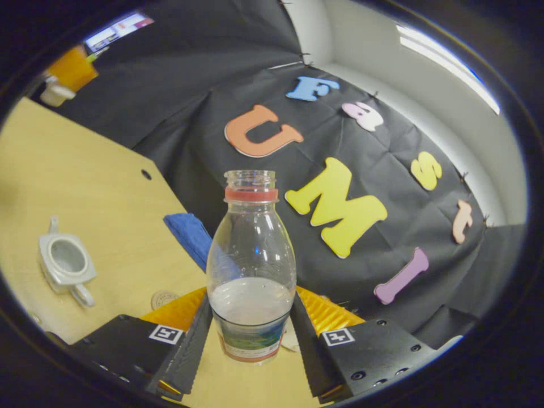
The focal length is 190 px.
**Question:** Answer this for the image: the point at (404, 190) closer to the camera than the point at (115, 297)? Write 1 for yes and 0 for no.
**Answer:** 0

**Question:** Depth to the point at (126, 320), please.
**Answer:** about 2.1 inches

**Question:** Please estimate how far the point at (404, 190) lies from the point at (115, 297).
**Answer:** about 40.0 inches

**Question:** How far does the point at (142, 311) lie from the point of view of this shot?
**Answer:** about 7.4 inches

